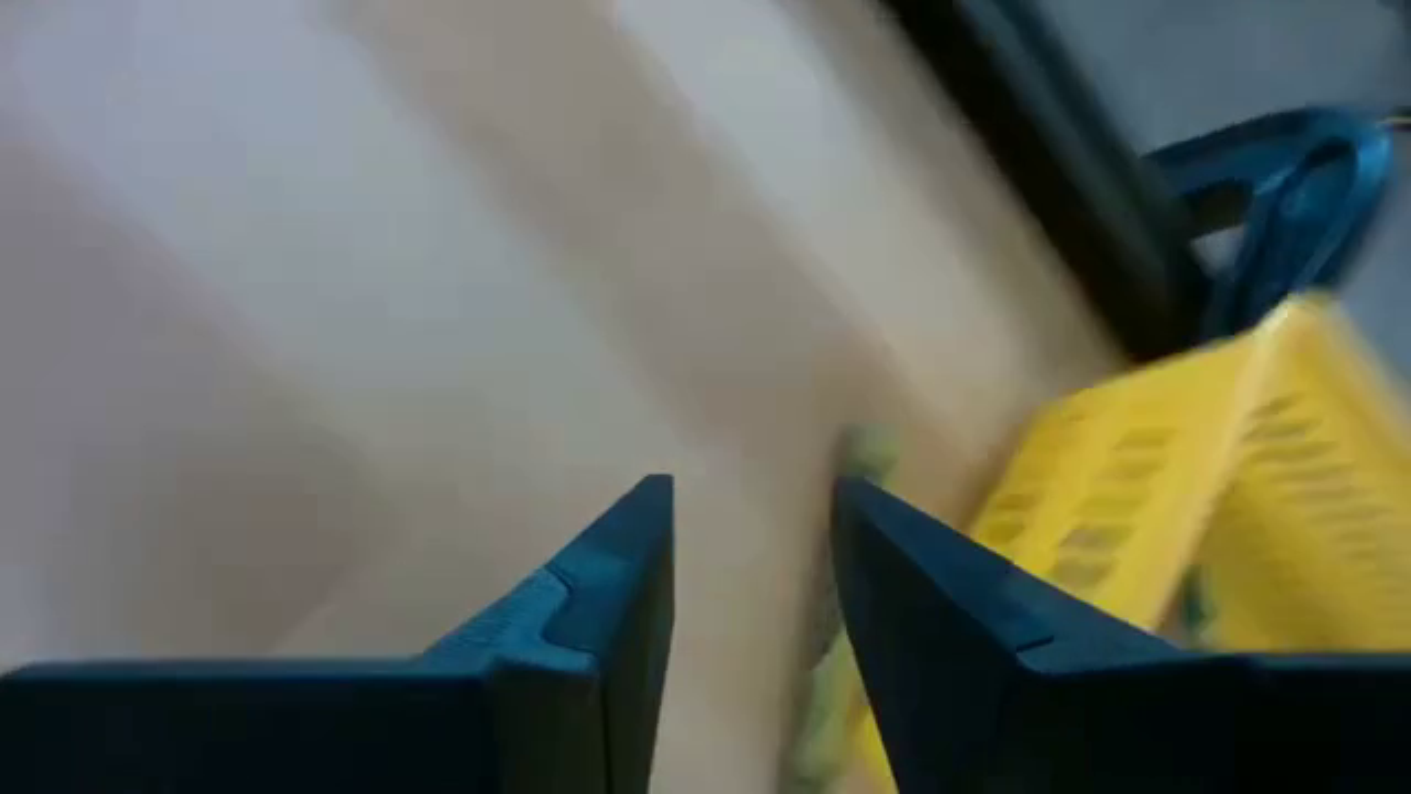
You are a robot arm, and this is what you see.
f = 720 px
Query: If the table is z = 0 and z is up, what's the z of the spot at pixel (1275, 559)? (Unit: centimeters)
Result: It's 1.8 centimeters up.
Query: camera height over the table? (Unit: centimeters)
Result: It's 13.1 centimeters up.
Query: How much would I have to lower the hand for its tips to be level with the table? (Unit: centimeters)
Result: The drop is 3.2 centimeters.
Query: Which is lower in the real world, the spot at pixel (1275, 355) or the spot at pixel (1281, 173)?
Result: The spot at pixel (1281, 173) is lower.
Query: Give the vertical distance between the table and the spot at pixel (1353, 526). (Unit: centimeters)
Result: It's 3.8 centimeters up.
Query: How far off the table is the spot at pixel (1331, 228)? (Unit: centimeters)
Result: Its height is 3.9 centimeters.
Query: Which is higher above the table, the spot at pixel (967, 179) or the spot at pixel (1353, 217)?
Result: The spot at pixel (1353, 217) is higher.
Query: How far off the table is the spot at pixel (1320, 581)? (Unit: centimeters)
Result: It's 2.2 centimeters up.
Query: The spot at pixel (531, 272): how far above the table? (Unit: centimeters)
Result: It's 0.0 centimeters up.
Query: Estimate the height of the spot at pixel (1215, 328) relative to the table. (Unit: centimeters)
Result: It's 2.2 centimeters up.
